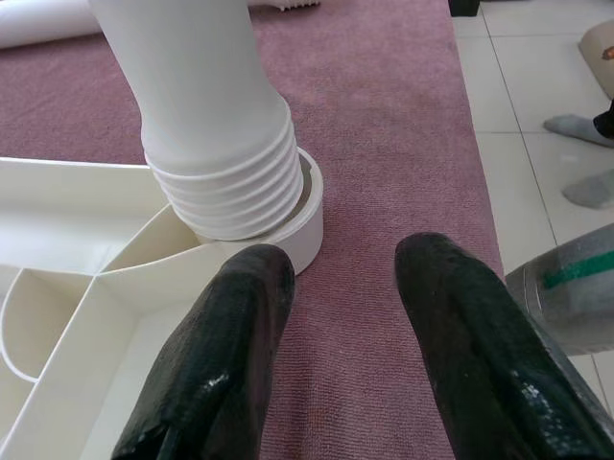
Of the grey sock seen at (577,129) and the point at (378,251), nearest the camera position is the point at (378,251).
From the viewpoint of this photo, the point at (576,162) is 995 millimetres away.
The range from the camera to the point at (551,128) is 1064 millimetres.
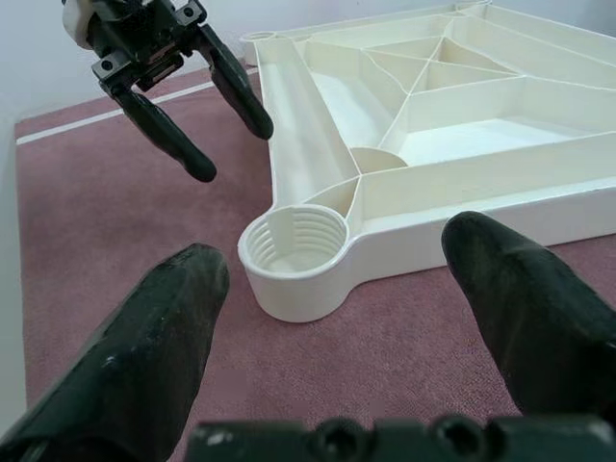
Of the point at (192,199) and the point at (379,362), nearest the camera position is the point at (379,362).
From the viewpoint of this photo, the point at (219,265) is 97 millimetres away.
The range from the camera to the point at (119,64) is 215 millimetres.
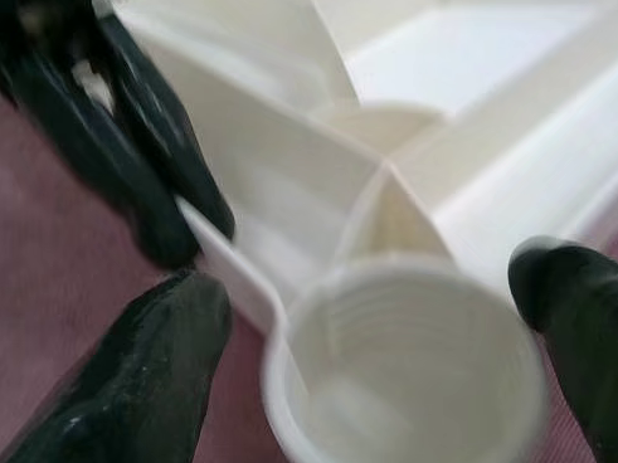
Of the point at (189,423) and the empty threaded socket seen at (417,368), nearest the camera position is the point at (189,423).
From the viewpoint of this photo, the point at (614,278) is 77 millimetres away.
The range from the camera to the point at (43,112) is 136 millimetres.
